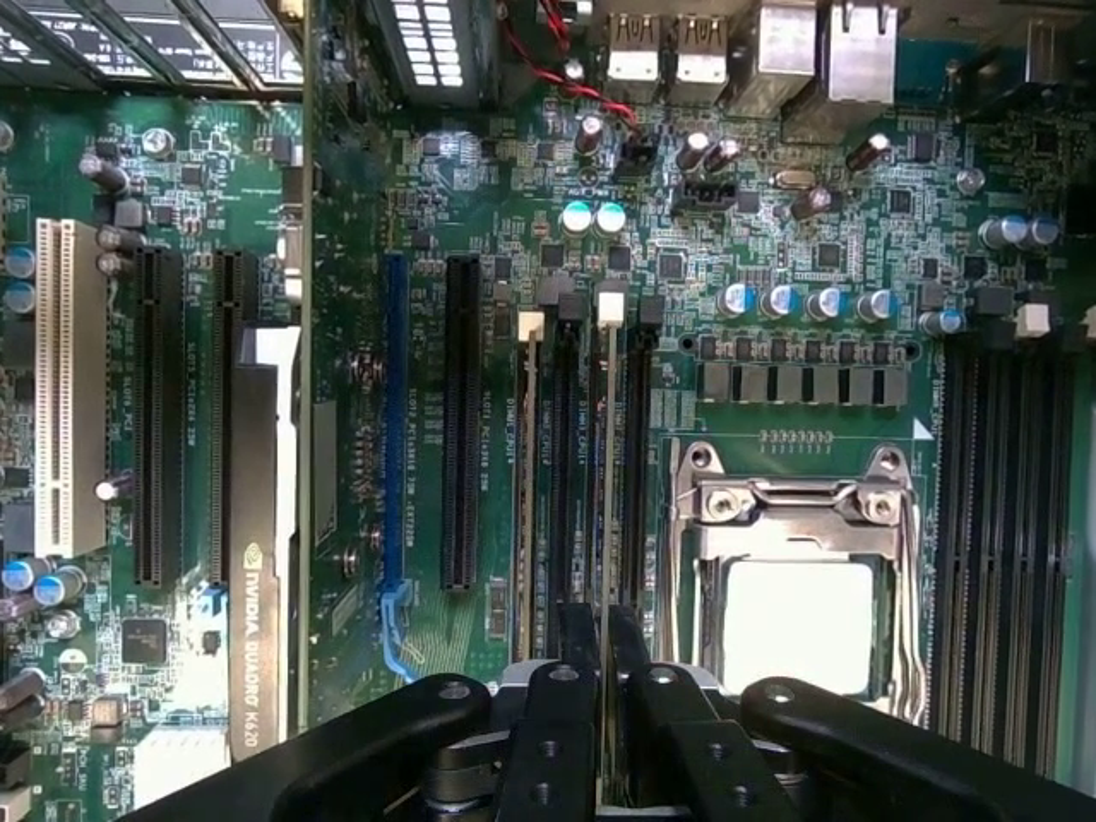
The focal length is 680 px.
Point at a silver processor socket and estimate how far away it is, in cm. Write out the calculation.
Location: (795, 591)
Edges: (667, 579), (917, 583)
Size in the image = sqrt((917 - 667)**2 + (583 - 579)**2) = 250 px
Real size ~ 7.3 cm
Depth = focal length * real size / size in the image = 680 * 7.3 / 250 = 19.9 cm
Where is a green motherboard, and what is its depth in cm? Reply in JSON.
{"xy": [805, 189], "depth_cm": 19.2}
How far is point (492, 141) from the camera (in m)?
0.186
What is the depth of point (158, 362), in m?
0.176
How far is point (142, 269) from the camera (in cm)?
17.2
